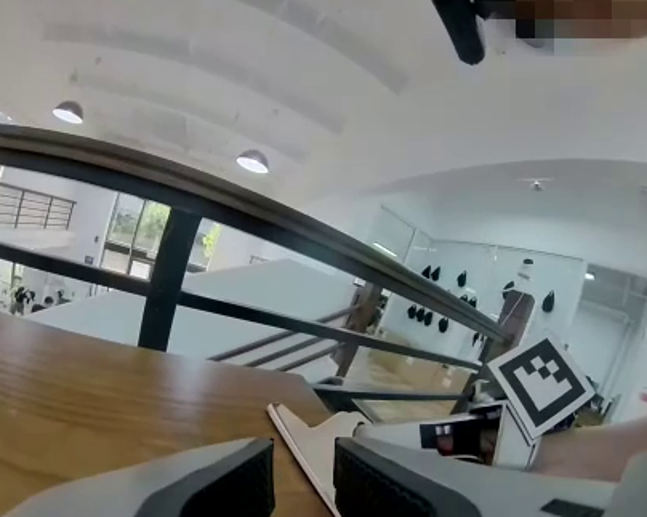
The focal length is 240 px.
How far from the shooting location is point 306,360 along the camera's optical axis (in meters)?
2.293

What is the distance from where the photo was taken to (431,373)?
311.1 centimetres

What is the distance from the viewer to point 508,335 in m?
1.222

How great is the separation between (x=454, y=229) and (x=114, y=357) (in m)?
4.764

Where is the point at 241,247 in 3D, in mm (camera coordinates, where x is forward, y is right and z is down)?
(7314, -2518, -400)

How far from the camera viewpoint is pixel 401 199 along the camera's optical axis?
4.127m

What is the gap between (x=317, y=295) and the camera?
2.363 meters

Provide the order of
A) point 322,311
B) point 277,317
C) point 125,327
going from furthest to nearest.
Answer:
point 322,311, point 125,327, point 277,317

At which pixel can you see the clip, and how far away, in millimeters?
[309,445], 196 millimeters

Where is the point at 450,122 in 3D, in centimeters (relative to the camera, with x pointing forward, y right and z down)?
(224.7, 125.1, -140.2)

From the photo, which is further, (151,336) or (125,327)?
(125,327)

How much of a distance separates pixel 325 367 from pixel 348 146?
11.302ft

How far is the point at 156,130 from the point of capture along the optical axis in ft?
16.716

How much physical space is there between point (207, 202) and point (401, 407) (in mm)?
2733

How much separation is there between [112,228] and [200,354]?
673.8 cm

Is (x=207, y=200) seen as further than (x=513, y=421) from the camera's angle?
Yes

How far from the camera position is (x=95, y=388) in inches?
6.70

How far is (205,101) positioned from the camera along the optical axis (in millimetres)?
4342
